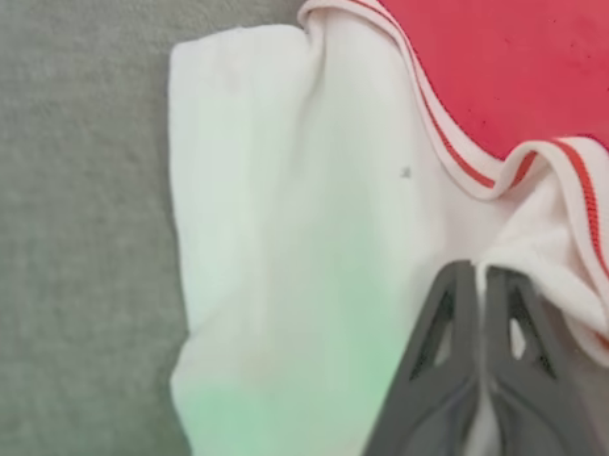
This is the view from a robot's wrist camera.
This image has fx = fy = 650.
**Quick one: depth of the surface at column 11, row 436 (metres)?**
The surface at column 11, row 436 sits about 0.142 m away.

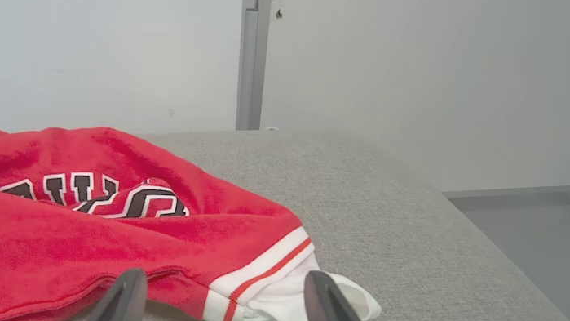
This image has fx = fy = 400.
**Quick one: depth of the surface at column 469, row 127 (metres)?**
The surface at column 469, row 127 sits about 0.867 m away.

